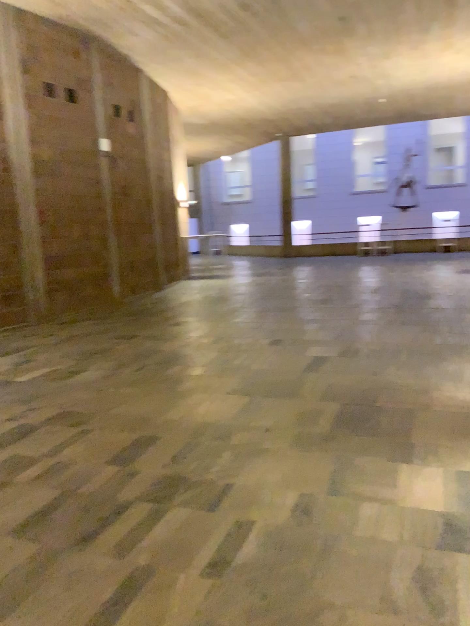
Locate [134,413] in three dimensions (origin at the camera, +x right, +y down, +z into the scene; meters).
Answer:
(-0.75, 0.81, 3.94)

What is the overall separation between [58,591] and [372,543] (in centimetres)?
130

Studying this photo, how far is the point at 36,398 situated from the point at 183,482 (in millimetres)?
2055

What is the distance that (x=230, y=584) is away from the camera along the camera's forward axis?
6.70 ft

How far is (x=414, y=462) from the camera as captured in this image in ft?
9.66

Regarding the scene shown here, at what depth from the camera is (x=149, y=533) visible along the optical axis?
2406 mm

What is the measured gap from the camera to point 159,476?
9.64 ft

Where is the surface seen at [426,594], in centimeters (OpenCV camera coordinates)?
(71, 107, 193)

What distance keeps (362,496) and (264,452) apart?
0.72 meters

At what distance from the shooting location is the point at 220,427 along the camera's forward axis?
141 inches

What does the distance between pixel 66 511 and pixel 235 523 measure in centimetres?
88

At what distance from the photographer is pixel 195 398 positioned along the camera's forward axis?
4.20 meters

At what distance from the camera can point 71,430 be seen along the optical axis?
3682 mm

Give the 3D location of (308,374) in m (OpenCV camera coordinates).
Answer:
(0.67, 0.61, 4.68)

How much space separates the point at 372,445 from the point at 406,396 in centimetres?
95

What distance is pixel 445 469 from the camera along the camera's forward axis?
112 inches

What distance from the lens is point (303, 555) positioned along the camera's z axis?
2193mm
